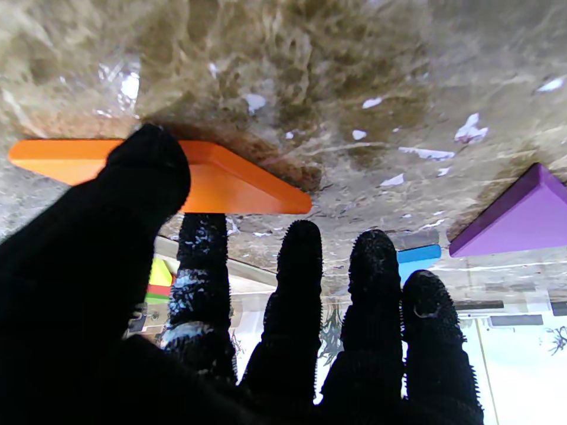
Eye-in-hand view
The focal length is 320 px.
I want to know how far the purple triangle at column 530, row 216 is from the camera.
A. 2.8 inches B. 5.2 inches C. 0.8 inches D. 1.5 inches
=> B
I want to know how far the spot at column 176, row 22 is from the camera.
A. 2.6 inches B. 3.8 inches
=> A
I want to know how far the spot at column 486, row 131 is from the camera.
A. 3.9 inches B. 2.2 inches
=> A
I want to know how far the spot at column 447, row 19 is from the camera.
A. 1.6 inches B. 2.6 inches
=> B
